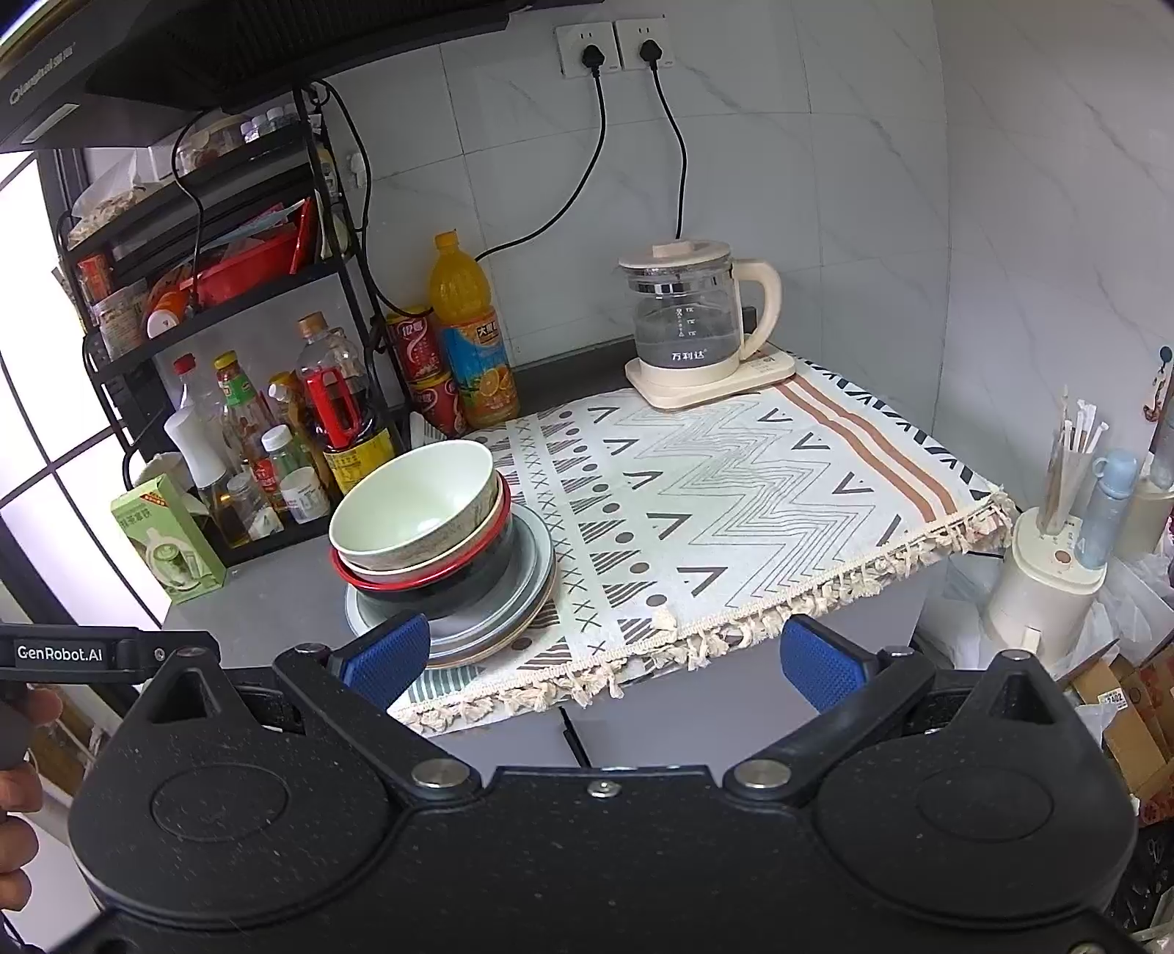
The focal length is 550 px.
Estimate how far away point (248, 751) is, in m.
0.053
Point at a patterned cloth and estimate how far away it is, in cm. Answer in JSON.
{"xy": [706, 518], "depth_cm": 51.4}
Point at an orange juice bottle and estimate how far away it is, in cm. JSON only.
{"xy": [458, 286], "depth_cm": 63.2}
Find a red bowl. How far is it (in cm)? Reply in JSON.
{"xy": [467, 558], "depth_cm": 37.3}
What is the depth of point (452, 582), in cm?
38.2
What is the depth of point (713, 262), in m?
0.601
